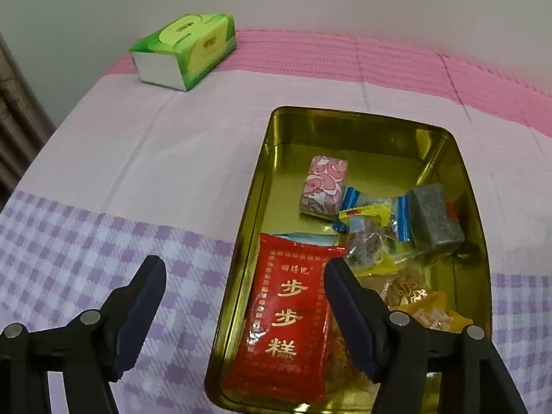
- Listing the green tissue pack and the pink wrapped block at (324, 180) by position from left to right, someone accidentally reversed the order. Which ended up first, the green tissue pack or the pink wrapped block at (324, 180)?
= the pink wrapped block
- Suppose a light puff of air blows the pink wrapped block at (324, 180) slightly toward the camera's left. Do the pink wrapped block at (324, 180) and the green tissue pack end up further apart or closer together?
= closer together
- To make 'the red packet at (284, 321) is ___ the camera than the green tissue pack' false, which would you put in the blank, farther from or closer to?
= farther from
